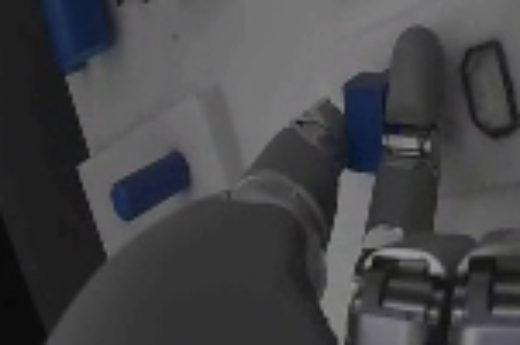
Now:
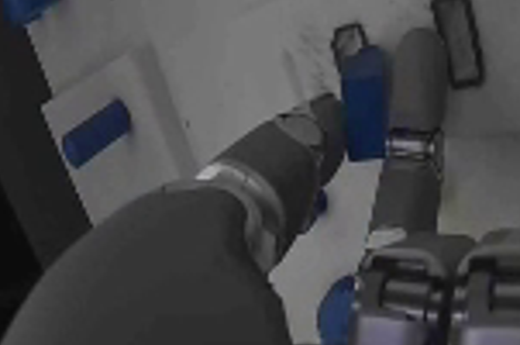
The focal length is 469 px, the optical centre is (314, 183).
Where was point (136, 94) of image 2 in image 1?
[198, 142]
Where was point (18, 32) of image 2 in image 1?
[60, 82]
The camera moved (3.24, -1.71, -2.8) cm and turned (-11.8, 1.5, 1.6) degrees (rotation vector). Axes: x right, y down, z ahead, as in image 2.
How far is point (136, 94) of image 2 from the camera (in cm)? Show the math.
Same point in image 1: (198, 142)
Lens distortion: too large to triangulate
Depth by eye ≈ 22.2 cm
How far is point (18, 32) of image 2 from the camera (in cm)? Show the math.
Same point in image 1: (60, 82)
Lens distortion: too large to triangulate
Depth by eye ≈ 32.3 cm
